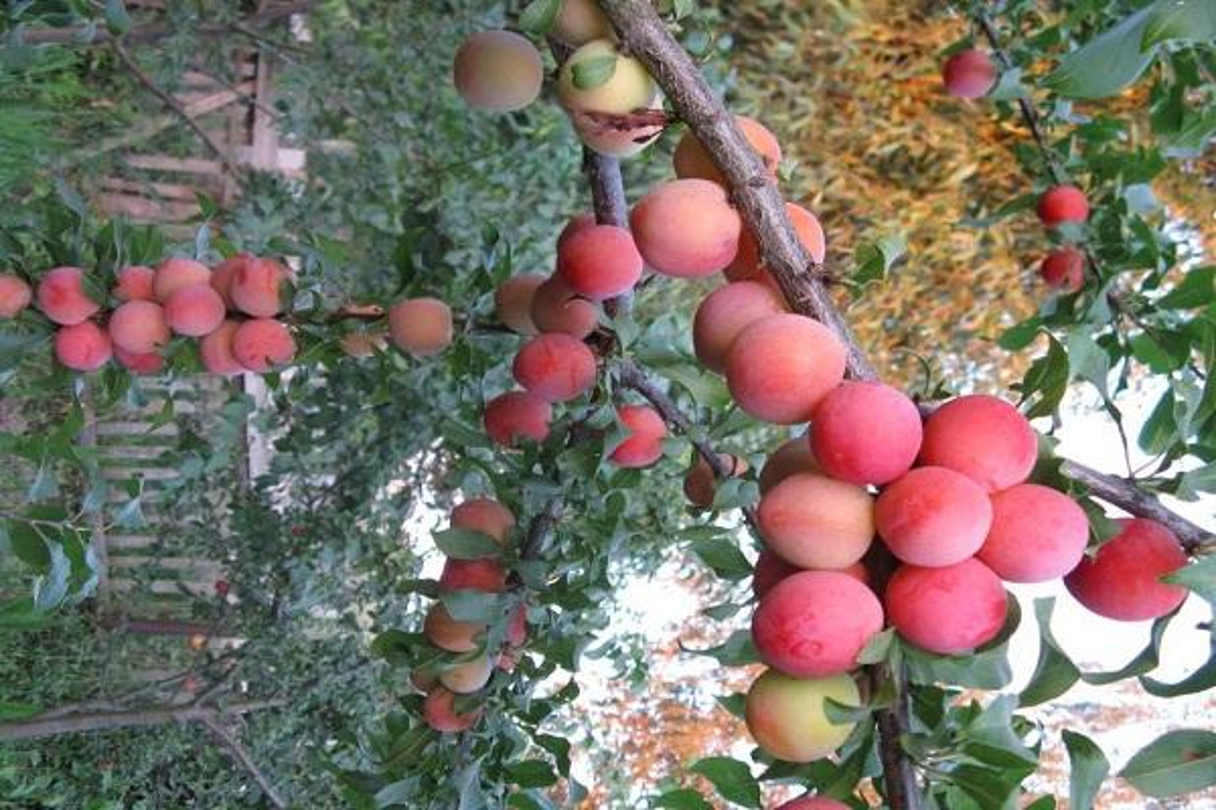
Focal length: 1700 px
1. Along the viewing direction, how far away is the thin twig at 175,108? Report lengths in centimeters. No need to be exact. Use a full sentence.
Looking through the camera, the thin twig at 175,108 is about 328 cm away.
